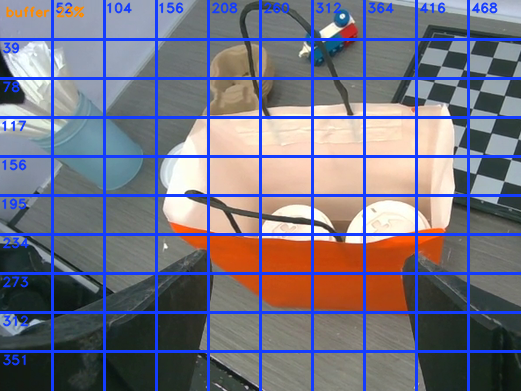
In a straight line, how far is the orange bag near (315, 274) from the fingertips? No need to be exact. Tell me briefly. The gap is 8 in.
